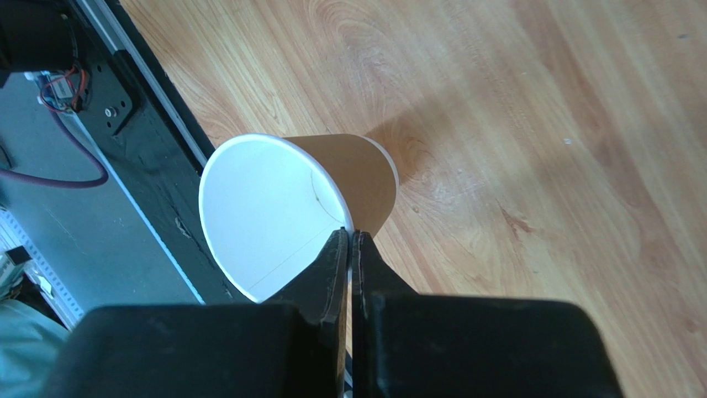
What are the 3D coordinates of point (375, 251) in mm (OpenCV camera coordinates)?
(9, 18, 118)

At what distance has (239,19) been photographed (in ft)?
0.89

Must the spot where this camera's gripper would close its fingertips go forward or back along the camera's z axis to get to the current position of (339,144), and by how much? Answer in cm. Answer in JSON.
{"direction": "forward", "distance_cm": 3.4}

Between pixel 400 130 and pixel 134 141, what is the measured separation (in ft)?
0.97

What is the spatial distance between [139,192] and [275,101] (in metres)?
0.23

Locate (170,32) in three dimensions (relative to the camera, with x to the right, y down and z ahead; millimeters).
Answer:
(-155, -143, 306)

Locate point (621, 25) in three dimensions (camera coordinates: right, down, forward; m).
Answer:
(0.135, -0.085, 0.175)

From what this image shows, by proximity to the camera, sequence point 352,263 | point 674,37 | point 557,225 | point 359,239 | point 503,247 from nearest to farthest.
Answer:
point 352,263 < point 359,239 < point 674,37 < point 557,225 < point 503,247

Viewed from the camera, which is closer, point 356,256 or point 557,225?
point 356,256

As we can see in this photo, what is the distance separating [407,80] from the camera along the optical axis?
23.1cm

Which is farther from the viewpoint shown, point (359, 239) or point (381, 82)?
point (381, 82)

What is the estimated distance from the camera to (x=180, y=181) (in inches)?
14.59

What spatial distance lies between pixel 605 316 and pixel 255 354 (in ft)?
0.89

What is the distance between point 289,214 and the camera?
0.21m

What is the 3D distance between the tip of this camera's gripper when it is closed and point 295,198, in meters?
0.07

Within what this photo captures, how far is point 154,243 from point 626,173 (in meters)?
0.46

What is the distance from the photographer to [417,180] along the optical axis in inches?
10.02

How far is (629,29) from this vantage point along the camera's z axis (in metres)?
0.17

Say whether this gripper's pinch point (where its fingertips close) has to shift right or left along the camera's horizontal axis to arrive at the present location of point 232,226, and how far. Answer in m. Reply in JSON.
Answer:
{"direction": "left", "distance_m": 0.061}

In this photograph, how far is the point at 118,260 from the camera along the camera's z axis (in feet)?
1.60

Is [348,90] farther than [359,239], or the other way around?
[348,90]

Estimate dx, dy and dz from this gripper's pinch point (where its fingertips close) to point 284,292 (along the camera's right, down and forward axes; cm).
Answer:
(-1.5, 0.5, -6.5)

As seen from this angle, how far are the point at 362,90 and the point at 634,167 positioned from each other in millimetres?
167

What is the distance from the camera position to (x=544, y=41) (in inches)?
7.52

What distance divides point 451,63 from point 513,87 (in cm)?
3.9

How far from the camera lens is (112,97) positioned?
0.36 metres

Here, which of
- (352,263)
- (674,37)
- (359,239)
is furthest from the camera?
(674,37)
